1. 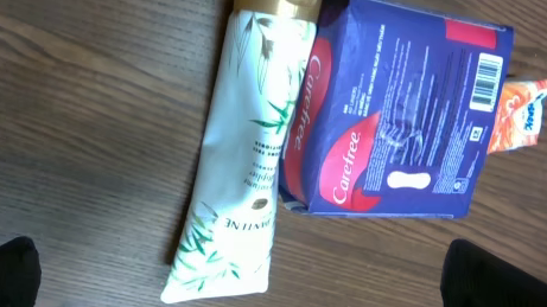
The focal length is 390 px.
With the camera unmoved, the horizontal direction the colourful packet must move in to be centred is left.
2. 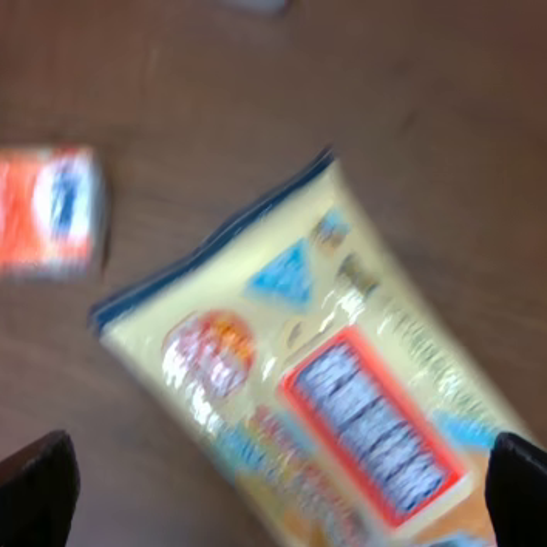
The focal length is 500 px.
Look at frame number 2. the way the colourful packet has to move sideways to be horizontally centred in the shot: right.
